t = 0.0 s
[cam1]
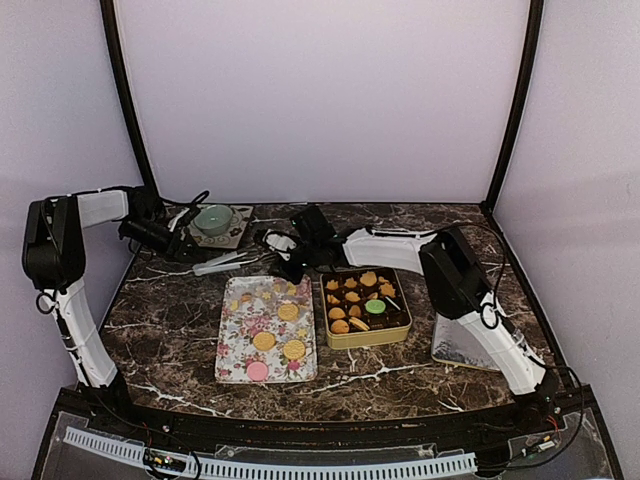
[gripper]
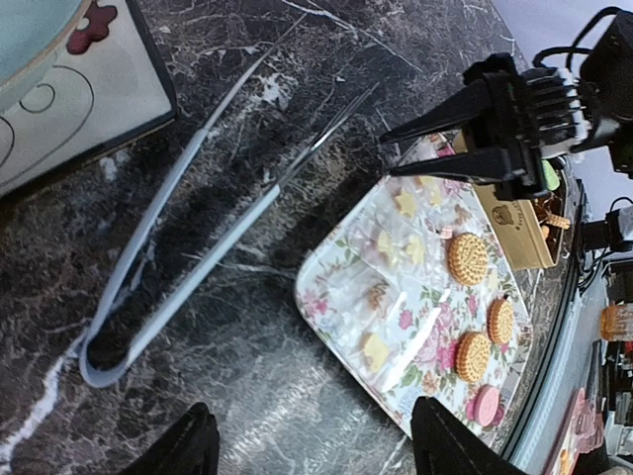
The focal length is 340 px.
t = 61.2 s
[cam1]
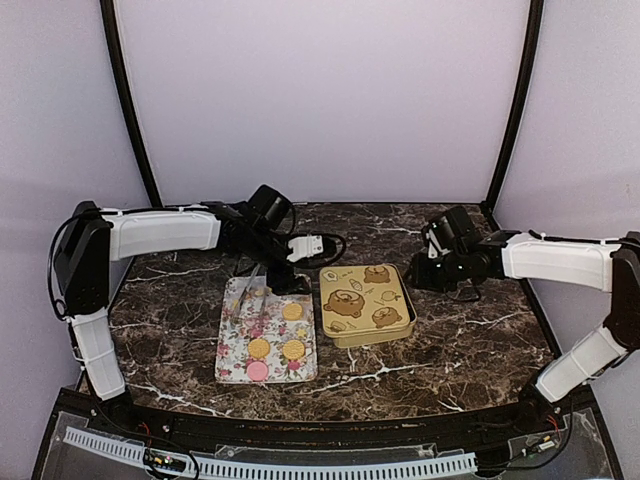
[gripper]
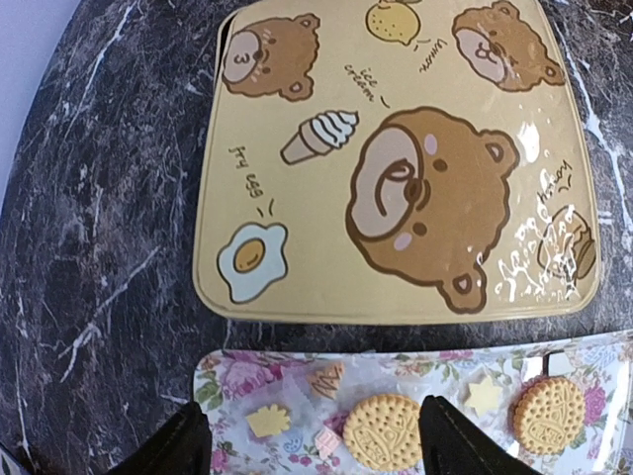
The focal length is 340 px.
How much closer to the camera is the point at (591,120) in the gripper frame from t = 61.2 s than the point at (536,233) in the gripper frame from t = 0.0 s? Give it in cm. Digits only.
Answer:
12.7
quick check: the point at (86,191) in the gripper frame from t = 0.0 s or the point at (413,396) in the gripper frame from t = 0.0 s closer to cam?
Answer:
point at (86,191) in the gripper frame from t = 0.0 s
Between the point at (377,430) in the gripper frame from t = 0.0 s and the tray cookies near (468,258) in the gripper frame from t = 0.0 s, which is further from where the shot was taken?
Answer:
tray cookies near (468,258) in the gripper frame from t = 0.0 s
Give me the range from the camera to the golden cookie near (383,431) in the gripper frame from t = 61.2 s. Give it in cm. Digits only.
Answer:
15.9
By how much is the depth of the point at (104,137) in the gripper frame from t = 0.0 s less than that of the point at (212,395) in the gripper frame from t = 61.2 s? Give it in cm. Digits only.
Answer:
5.5
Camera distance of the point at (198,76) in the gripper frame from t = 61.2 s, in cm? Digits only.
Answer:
24.9
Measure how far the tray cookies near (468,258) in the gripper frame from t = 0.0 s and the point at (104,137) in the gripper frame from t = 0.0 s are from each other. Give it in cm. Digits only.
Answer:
28.2
